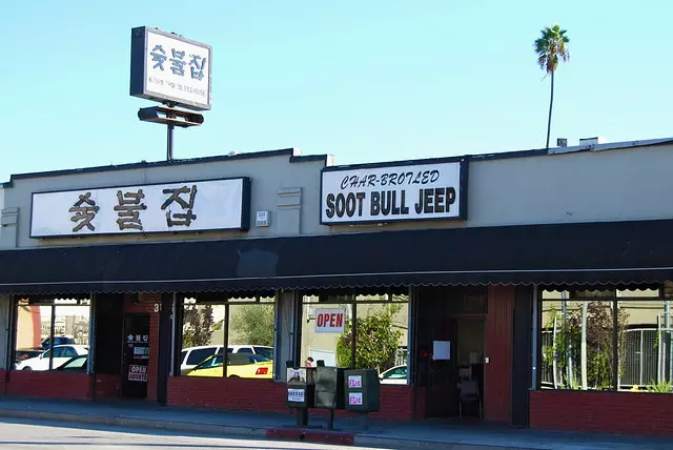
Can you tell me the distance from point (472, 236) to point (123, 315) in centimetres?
1088

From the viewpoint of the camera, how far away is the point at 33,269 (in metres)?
26.2

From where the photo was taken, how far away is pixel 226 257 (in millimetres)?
23219

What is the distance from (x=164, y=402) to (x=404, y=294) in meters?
6.98

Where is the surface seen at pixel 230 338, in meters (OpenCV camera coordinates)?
(-2.43, 2.60, 24.17)

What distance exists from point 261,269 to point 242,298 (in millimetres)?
1891

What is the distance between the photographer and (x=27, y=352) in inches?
1099

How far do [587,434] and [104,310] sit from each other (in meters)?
13.2

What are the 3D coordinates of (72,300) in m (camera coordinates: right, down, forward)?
(-6.84, 1.95, 27.19)

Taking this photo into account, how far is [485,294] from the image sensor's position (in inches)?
862

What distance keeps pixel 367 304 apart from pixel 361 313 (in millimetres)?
259

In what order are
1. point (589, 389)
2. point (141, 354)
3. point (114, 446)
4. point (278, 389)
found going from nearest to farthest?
1. point (114, 446)
2. point (589, 389)
3. point (278, 389)
4. point (141, 354)

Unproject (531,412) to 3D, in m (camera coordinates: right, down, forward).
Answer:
(3.71, 3.57, 19.97)

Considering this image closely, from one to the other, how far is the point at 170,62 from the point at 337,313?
962 centimetres

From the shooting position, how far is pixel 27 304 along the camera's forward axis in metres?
27.9

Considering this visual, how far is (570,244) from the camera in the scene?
61.8 ft

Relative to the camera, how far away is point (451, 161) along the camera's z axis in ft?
68.9

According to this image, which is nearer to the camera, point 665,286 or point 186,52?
point 665,286

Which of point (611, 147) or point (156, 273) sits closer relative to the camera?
point (611, 147)

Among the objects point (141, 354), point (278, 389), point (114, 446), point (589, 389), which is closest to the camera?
point (114, 446)

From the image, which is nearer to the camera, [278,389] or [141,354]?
[278,389]

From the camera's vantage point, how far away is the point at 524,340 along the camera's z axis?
20391 mm

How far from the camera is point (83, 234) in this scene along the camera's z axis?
2608 cm
